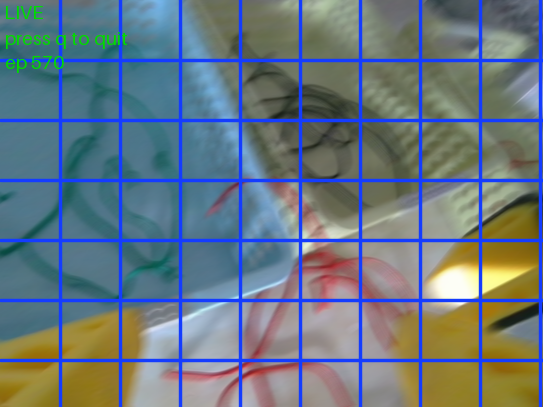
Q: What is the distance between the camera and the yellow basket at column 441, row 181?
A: 0.254m
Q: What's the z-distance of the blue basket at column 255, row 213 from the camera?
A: 0.218m
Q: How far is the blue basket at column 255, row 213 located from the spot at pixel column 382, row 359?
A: 0.157m
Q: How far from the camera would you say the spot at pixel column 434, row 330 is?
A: 0.078m
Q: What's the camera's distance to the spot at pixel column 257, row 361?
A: 0.234m
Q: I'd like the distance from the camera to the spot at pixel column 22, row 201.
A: 0.239m
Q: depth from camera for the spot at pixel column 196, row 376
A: 0.217m
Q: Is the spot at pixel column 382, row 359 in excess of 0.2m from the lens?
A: yes
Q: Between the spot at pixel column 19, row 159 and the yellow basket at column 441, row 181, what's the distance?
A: 0.324m
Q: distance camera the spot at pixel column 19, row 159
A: 0.253m
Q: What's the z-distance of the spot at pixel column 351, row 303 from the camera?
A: 0.277m
